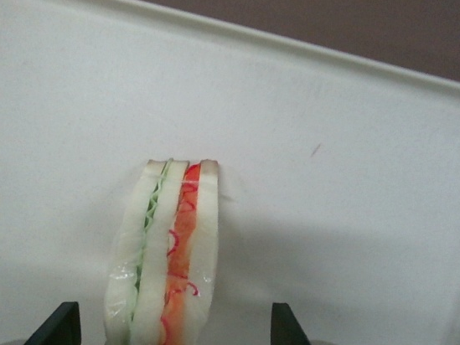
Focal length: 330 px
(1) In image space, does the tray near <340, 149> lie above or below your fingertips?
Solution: above
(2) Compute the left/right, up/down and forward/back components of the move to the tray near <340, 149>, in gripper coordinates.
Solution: 10.0 cm right, 7.9 cm up and 5.5 cm forward
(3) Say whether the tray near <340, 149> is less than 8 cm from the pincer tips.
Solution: no
